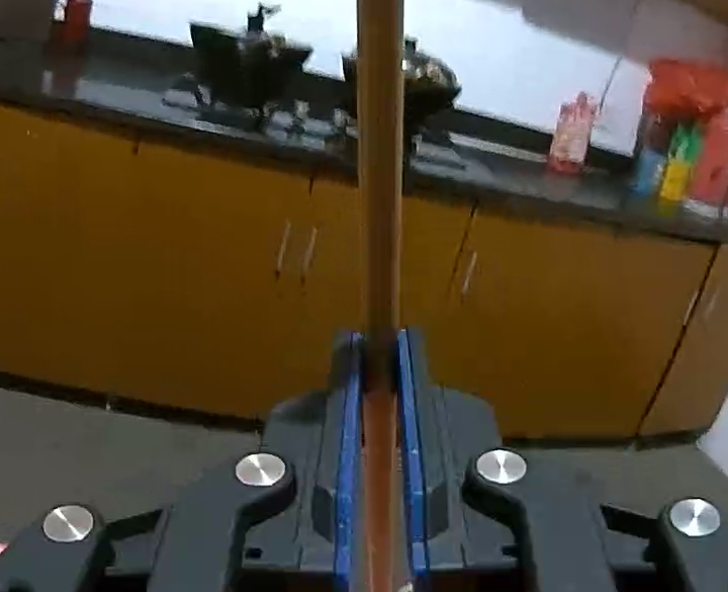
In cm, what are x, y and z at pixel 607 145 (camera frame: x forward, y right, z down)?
(202.8, 85.5, -50.8)

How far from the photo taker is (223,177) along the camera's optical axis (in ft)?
4.154

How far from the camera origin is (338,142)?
1358 millimetres

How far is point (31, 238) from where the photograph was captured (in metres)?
1.238

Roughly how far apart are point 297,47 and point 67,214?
65.7 centimetres

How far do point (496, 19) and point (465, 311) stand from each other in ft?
3.085

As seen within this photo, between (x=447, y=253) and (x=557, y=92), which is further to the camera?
(x=557, y=92)

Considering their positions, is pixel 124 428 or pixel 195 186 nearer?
pixel 195 186

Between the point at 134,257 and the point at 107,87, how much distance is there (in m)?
0.397

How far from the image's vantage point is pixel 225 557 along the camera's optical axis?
0.069 m

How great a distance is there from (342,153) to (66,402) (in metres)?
0.932

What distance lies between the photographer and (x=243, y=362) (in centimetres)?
146.7

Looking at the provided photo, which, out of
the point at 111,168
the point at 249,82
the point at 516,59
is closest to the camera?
the point at 111,168

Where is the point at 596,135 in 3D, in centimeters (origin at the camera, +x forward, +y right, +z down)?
(200.3, 80.5, -53.7)

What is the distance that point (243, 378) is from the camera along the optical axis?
4.884 feet

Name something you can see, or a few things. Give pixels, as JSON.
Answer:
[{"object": "dark counter", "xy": [140, 83]}]

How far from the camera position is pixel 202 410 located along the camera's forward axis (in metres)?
1.512

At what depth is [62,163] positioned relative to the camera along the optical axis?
46.55 inches
